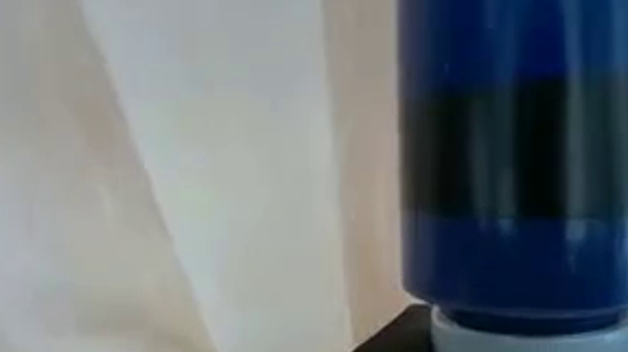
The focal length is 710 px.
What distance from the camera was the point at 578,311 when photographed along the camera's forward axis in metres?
0.075

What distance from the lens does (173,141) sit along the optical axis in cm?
17.2

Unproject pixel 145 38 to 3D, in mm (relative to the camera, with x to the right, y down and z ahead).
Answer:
(-32, -27, 152)

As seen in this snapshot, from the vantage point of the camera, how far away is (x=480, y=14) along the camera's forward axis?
0.076m

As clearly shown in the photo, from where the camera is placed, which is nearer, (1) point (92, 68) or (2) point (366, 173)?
(1) point (92, 68)

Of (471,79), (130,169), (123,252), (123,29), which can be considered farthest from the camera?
(123,252)

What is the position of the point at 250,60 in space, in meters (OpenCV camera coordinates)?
(-0.012, -0.024, 0.158)

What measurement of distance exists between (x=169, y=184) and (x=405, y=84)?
0.107 metres

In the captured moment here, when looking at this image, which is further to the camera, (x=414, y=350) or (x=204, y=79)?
(x=204, y=79)

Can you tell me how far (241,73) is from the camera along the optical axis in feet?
0.527

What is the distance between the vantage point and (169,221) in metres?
0.191

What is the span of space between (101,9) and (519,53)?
9.6 centimetres

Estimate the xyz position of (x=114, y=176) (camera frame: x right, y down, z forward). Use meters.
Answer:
(-0.044, 0.000, 0.177)

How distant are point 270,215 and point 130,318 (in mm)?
56

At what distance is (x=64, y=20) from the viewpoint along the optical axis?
5.82 inches

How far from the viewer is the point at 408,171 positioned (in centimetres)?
8.6

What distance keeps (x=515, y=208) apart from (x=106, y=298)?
0.517ft

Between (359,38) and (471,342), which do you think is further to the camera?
(359,38)

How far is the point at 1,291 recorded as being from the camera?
7.90 inches

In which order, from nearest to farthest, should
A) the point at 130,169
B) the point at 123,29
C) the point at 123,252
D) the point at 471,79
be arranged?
1. the point at 471,79
2. the point at 123,29
3. the point at 130,169
4. the point at 123,252

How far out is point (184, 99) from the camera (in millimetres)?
164
